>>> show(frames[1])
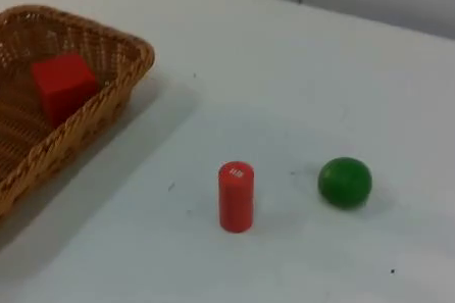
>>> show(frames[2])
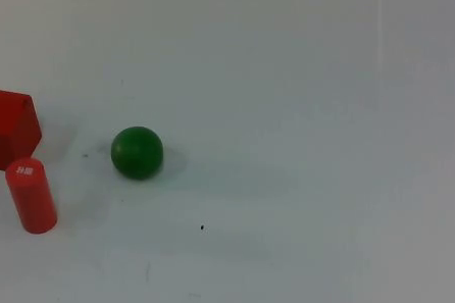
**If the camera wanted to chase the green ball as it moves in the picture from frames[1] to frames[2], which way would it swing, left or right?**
Left

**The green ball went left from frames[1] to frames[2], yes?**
Yes

